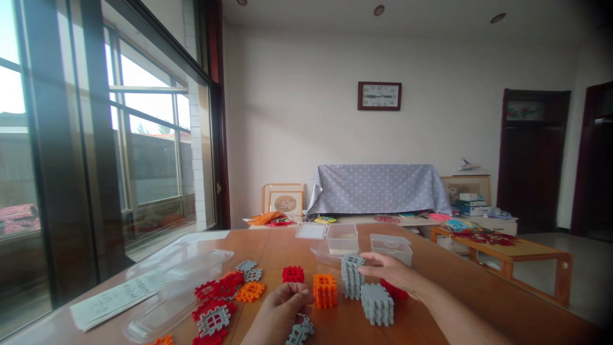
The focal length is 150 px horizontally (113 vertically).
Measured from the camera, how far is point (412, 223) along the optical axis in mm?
1676

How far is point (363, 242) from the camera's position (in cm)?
64.4

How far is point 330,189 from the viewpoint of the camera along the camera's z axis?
1613mm

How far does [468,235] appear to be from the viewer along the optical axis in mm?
1374

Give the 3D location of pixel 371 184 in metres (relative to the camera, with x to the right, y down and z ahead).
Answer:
(0.695, 0.109, 1.667)

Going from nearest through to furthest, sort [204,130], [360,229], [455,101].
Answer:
[360,229] < [204,130] < [455,101]

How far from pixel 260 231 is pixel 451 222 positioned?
1740 millimetres

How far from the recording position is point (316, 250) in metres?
0.55

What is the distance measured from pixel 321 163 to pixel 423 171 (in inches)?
46.89

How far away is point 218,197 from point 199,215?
14.35 inches

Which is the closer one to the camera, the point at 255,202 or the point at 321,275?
the point at 321,275

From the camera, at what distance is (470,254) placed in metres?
1.72

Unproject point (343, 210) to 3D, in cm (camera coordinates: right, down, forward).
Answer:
(38.4, 48.5, 165.1)

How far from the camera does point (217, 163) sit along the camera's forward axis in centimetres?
150.2

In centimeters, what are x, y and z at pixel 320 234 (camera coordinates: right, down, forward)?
(4.4, 27.3, 54.9)

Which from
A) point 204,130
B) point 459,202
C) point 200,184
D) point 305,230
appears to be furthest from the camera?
point 459,202

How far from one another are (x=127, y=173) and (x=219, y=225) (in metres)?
2.04

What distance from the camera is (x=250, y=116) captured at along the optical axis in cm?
178.0

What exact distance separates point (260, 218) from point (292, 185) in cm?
59.6

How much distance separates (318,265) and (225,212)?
1419mm

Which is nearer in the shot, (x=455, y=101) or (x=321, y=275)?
(x=321, y=275)

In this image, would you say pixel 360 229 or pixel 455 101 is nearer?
pixel 360 229

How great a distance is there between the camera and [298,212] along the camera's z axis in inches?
67.48
